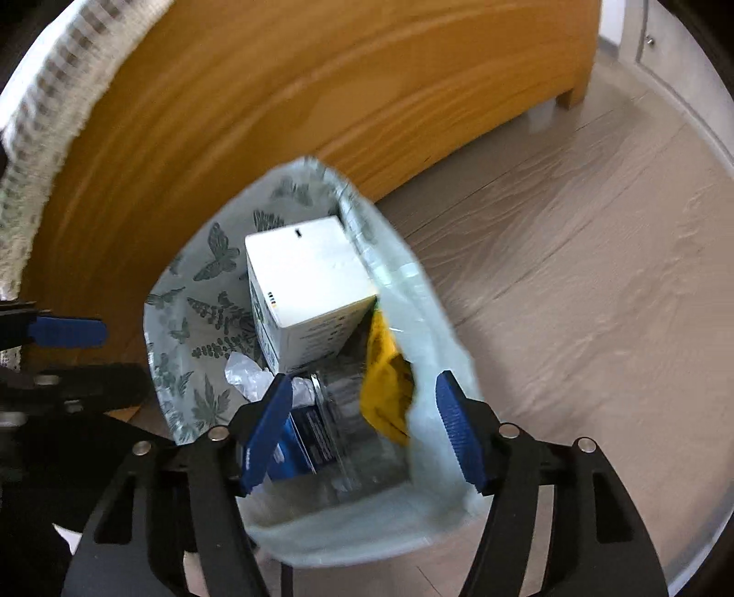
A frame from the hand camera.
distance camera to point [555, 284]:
308 mm.
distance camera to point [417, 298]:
162 mm.
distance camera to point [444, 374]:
114 mm.
